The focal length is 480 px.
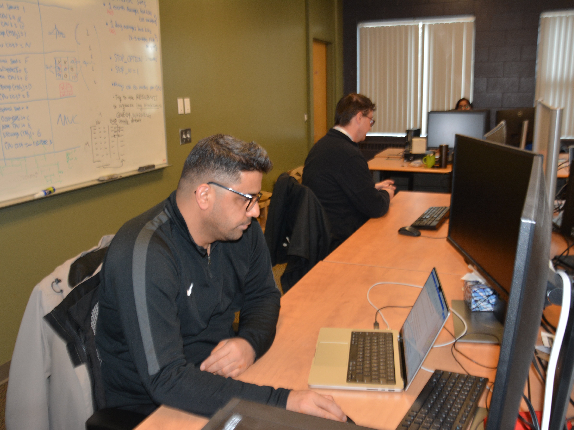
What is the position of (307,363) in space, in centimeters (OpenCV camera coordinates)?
(5, 38, 122)

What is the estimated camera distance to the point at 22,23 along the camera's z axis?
87.8 inches

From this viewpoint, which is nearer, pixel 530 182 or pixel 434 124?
pixel 530 182

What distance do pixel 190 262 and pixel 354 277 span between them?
73 cm

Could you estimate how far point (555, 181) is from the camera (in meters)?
1.55

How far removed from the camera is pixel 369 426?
3.27 feet

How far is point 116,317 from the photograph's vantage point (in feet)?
3.94

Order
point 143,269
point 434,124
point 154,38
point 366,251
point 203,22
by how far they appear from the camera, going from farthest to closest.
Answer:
point 434,124
point 203,22
point 154,38
point 366,251
point 143,269

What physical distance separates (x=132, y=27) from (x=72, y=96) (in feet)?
2.26

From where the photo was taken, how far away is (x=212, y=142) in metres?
1.25

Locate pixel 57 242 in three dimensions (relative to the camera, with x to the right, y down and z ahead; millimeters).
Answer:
(-1255, 148, 2588)

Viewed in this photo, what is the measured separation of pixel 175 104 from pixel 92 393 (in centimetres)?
257

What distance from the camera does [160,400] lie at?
1045 millimetres

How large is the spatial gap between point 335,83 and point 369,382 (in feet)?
20.3

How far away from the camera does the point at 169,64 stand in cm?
336

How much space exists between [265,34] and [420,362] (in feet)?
14.1

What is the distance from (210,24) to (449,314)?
320 centimetres

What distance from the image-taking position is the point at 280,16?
16.7ft

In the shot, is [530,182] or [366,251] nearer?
[530,182]

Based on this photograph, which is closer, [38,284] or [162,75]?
[38,284]

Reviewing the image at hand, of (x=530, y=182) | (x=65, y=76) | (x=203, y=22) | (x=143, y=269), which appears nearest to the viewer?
(x=530, y=182)

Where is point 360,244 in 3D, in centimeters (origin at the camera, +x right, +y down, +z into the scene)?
(34, 14, 220)

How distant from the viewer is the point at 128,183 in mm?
3097
